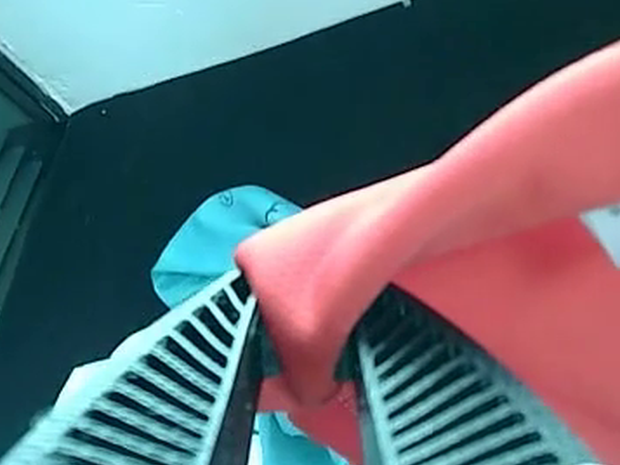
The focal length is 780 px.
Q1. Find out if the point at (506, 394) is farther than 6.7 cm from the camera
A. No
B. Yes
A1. B. Yes

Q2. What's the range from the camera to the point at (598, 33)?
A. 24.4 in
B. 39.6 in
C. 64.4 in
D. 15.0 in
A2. A. 24.4 in

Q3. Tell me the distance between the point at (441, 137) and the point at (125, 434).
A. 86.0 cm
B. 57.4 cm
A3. B. 57.4 cm

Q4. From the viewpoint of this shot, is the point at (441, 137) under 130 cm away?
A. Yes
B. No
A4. A. Yes

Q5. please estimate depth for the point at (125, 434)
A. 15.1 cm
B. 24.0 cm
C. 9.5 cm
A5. C. 9.5 cm

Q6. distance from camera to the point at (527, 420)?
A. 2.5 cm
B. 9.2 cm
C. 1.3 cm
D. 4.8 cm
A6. B. 9.2 cm

